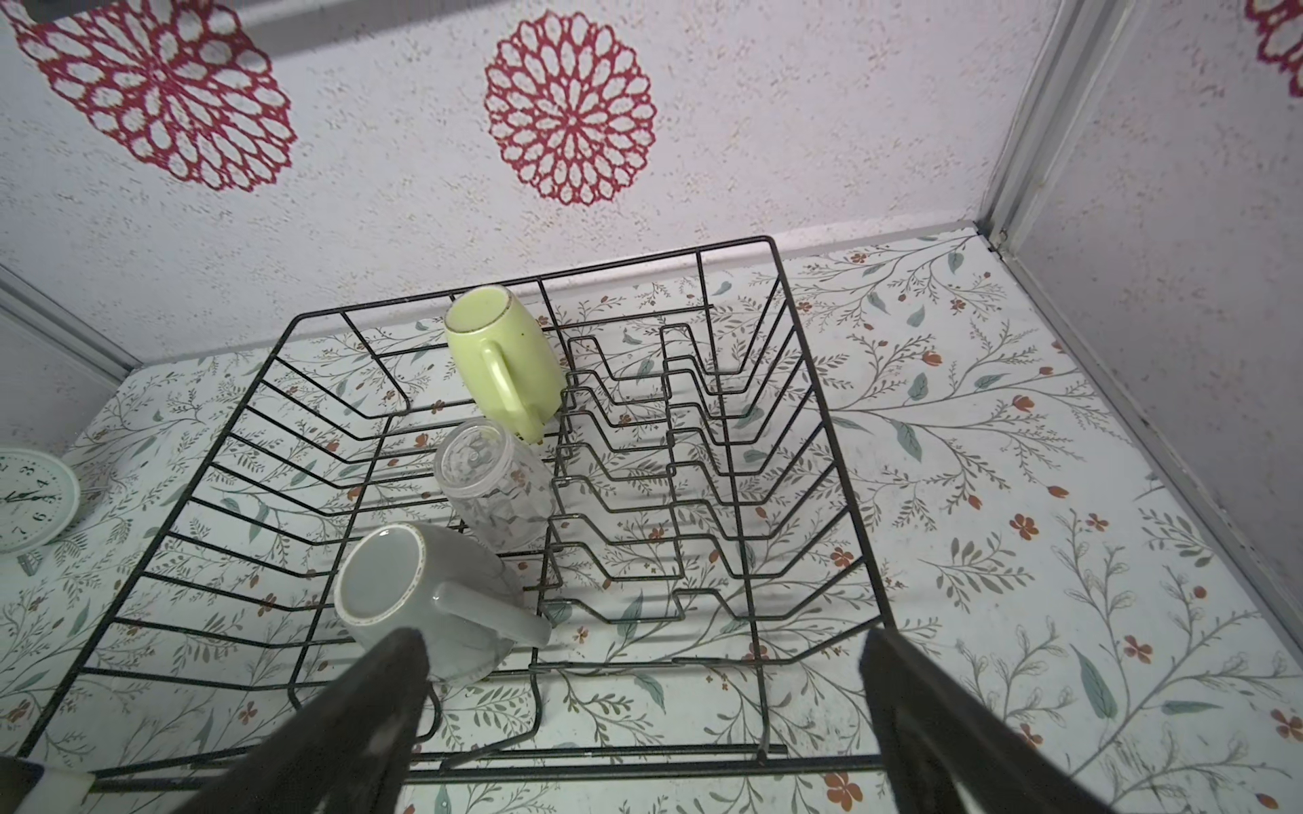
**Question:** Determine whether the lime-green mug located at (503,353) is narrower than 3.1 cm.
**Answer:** no

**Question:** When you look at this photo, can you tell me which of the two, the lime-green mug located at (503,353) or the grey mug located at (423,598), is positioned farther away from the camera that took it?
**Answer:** lime-green mug

